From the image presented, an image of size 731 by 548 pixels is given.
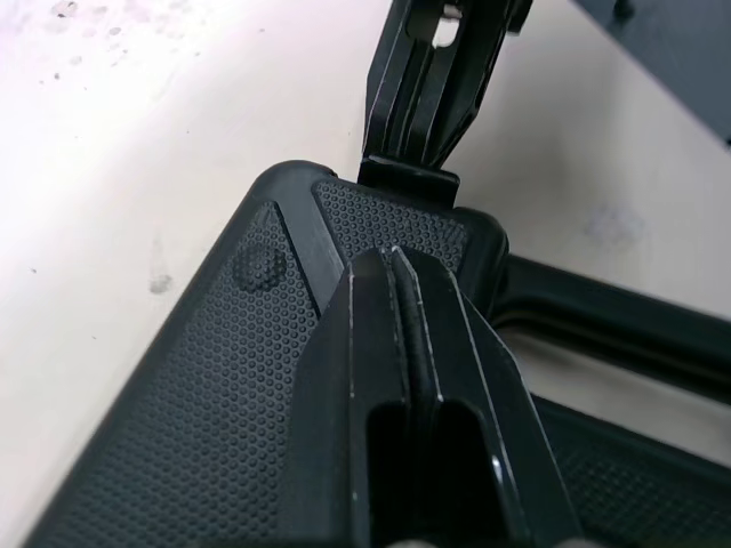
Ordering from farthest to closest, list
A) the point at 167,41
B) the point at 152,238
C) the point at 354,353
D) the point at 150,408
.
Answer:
the point at 167,41 > the point at 152,238 > the point at 150,408 > the point at 354,353

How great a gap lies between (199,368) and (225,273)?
24mm

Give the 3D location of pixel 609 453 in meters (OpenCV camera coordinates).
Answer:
(0.046, 0.034, 0.084)

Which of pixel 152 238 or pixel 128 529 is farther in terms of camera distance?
pixel 152 238

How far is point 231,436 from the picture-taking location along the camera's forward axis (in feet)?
0.28

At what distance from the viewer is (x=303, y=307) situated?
98mm

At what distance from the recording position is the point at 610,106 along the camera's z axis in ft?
0.68

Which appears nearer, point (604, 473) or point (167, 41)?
point (604, 473)

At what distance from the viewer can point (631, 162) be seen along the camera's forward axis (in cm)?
18.9

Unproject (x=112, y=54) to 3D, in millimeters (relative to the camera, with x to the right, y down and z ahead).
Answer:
(-154, -133, 270)

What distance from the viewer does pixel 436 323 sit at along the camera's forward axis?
65 mm

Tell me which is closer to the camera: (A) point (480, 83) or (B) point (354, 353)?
(B) point (354, 353)

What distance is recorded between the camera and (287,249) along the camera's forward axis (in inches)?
4.30

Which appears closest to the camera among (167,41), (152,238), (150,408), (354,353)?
(354,353)

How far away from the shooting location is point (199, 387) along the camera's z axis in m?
0.09

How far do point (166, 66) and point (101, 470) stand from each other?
241 mm

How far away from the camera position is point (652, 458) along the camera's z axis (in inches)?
3.27

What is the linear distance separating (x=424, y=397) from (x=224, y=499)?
45mm

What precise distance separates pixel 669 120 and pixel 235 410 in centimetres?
22.0

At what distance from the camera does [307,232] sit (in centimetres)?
10.9

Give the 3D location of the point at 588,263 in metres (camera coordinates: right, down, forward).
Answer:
(0.081, -0.004, 0.162)

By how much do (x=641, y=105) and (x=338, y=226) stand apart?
0.599 feet
